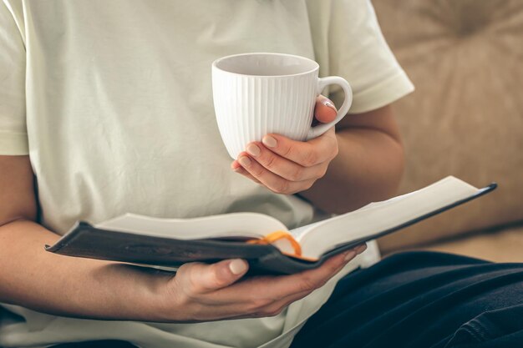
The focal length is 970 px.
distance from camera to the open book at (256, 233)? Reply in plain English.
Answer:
0.777 meters.
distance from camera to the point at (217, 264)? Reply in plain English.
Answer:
0.796 meters.
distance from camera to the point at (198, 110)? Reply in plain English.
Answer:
0.984 meters.
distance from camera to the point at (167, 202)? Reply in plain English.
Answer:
0.974 meters.
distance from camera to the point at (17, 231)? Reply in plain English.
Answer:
0.943 meters.
